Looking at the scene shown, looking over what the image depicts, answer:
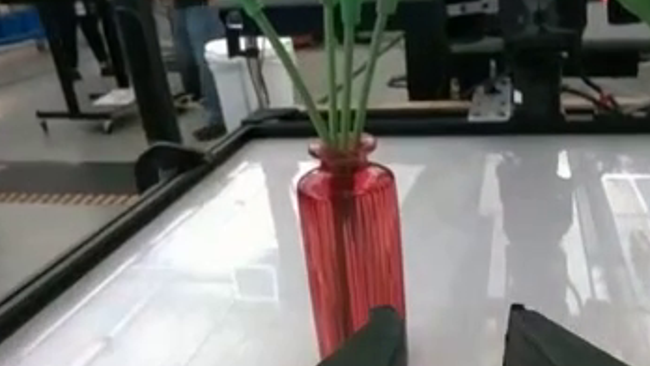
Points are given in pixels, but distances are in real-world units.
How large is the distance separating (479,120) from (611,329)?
42.3cm

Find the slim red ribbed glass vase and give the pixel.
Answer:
(346, 251)

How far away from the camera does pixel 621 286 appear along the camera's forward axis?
40.2 cm

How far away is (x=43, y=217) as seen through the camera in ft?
10.218

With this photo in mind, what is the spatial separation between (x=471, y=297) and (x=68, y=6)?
166.98 inches

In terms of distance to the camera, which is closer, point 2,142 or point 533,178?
point 533,178

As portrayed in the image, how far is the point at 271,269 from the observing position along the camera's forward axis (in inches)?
19.28

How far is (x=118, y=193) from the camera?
3299 mm

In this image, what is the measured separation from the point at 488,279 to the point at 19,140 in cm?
459.7

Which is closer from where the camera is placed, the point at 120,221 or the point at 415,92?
the point at 120,221

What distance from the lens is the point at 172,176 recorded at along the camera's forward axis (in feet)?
2.211

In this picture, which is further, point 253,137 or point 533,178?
point 253,137

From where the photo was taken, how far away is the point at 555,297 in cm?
40.1

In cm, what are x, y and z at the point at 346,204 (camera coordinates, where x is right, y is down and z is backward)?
(1.2, 1.1, -30.8)

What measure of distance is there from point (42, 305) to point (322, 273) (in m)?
0.259

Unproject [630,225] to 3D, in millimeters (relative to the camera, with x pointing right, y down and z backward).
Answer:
(261, 35, -486)

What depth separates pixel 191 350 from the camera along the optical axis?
403 millimetres

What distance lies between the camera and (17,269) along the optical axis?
2627 mm
